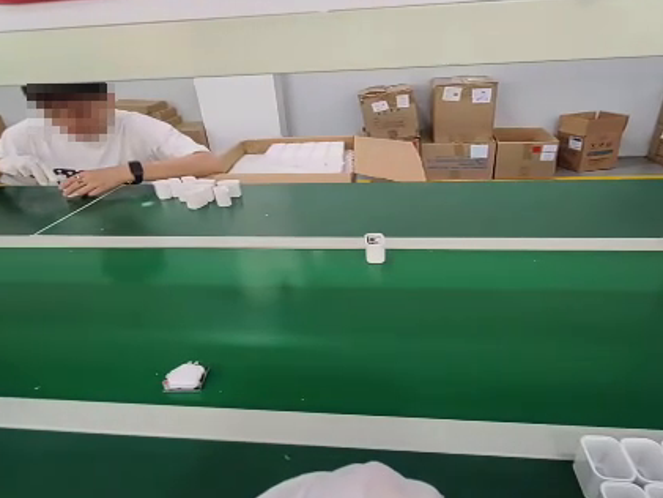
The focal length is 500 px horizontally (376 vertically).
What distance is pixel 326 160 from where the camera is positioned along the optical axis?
59.68 inches

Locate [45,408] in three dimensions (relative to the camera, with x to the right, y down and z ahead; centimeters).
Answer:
(-30.2, 22.1, 54.4)

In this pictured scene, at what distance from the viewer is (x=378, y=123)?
10.183ft

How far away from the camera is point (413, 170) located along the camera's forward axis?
137.1 cm

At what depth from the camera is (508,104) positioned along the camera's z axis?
3.107 metres

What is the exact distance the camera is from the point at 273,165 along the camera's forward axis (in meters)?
1.542

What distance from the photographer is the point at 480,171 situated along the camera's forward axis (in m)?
3.307

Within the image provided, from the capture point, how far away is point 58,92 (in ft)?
3.703

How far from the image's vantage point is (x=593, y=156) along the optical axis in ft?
11.069

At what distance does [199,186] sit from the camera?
3.601 feet
